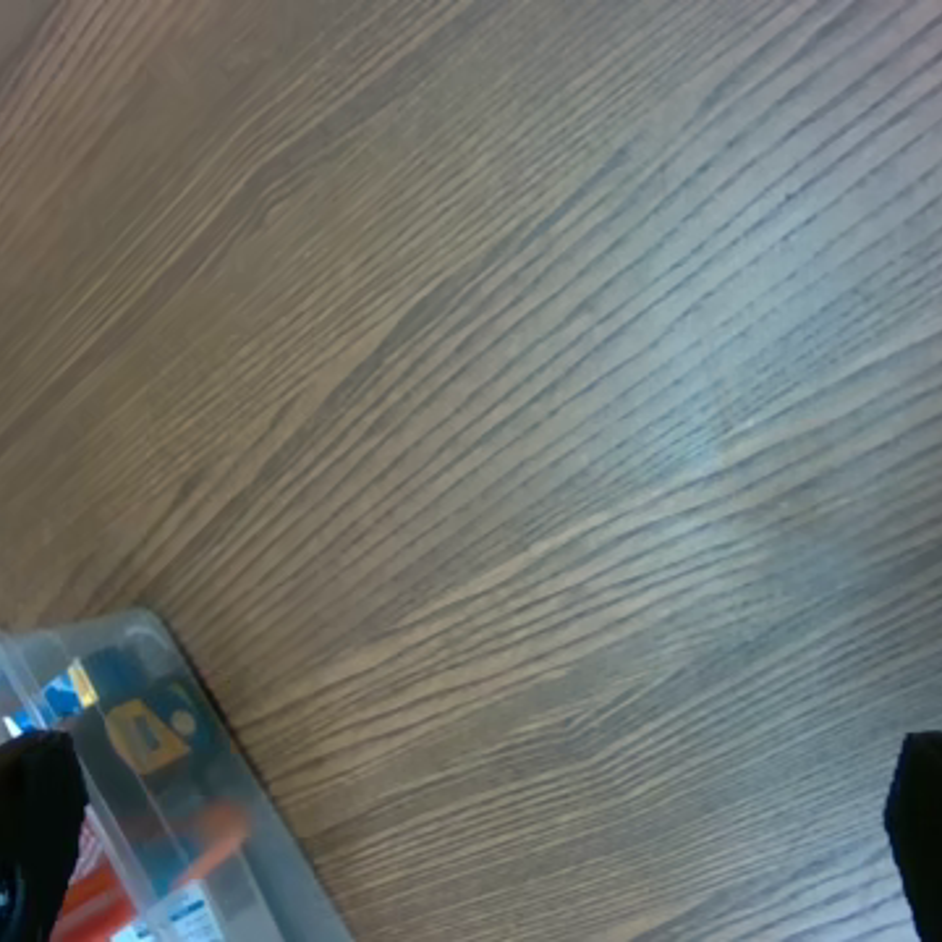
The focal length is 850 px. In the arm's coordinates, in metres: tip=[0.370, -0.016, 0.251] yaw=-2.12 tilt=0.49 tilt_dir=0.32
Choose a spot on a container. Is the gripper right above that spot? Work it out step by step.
Container: at (194, 872)
Spot straight below the gripper: (733, 483)
Gap right in the image ≈ -0.225 m
Gap up in the image ≈ -0.186 m
Image right, in the arm's axes = (cos(yaw), sin(yaw)) = (cos(-2.12), sin(-2.12)) = (-0.522, -0.853)
Image up, in the arm's axes = (-sin(yaw), cos(yaw)) = (0.853, -0.522)
Move = gap right × image right + gap up × image up = -0.225 × (-0.522, -0.853) + (-0.186) × (0.853, -0.522) = (-0.041, 0.289) m
New position = tip + move = (0.370, -0.016) + (-0.041, 0.289) = (0.329, 0.273) m
Length of the move = √((-0.041)² + 0.289²) = 0.292 m
Lined up (within 0.02 m)? 0.292 ≥ 0.02, so no
